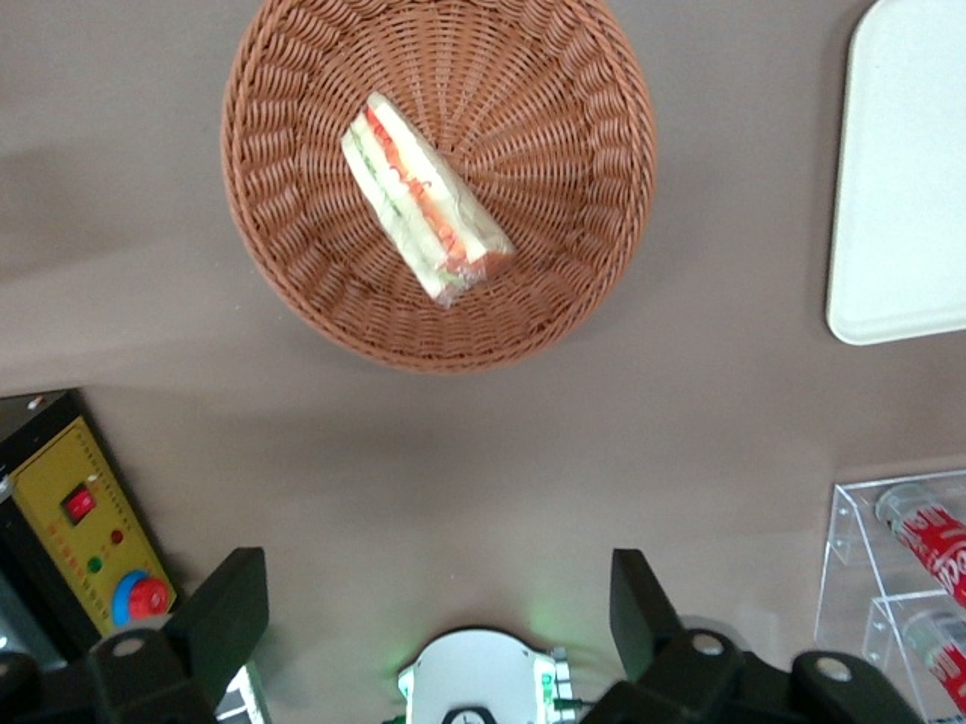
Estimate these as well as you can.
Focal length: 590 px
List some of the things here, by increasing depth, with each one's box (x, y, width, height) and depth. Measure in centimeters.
- wrapped sandwich: [341, 94, 174, 214]; 36.1 cm
- brown wicker basket: [222, 0, 433, 373]; 41.9 cm
- white plastic tray: [827, 0, 139, 344]; 47.8 cm
- yellow black control box: [0, 391, 175, 268]; 49.2 cm
- red soda bottle: [875, 483, 91, 123]; 55.7 cm
- clear acrylic rack: [815, 471, 151, 250]; 64.1 cm

